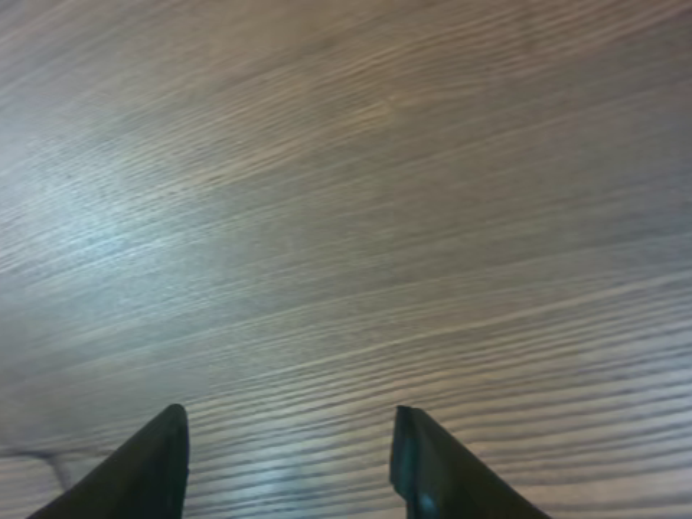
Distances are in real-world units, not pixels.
The distance separating the spot at <469, 389> and the spot at <335, 81> is roughly 19 centimeters.
The distance separating the spot at <649, 287> and the spot at <133, 42> is roughly 32 centimeters.
From the look of it, the spot at <335, 81> is 26 centimeters from the camera.
In this image, the depth of the spot at <189, 274> is roughly 29 centimeters.
